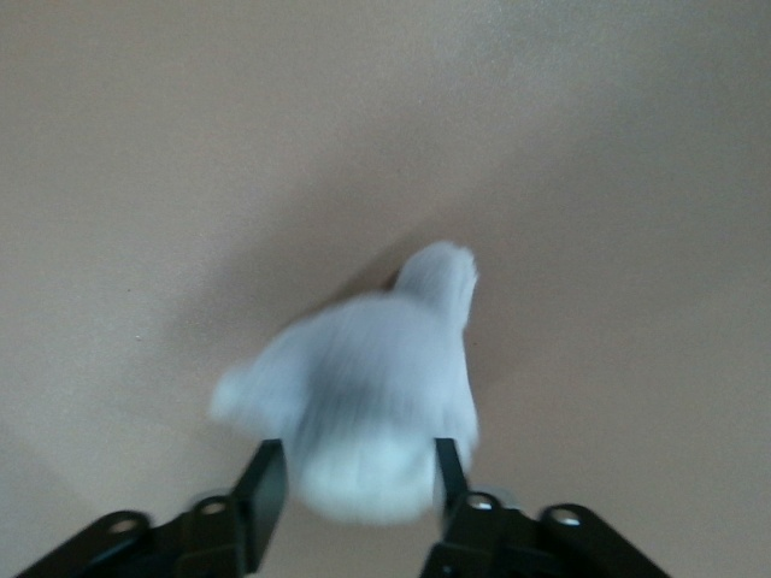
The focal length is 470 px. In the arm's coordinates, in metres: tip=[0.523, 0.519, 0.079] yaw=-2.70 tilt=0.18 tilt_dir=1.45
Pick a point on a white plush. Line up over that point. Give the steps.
White plush: at (362, 405)
Going straight down, the gripper lands at: (358, 458)
Gap right in the image ≈ 0.001 m
Gap up in the image ≈ 0.016 m
Image right, in the arm's axes = (cos(yaw), sin(yaw)) = (cos(-2.70), sin(-2.70)) = (-0.904, -0.427)
Image up, in the arm's axes = (-sin(yaw), cos(yaw)) = (0.427, -0.904)
Move = gap right · image right + gap up · image up = 0.001 · (-0.904, -0.427) + 0.016 · (0.427, -0.904) = (0.006, -0.015) m
New position = tip + move = (0.523, 0.519) + (0.006, -0.015) = (0.529, 0.504) m
Distance to move = √(0.006² + (-0.015)²) = 0.016 m
Lined up before the move (within 0.02 m)? 0.016 < 0.02, so yes
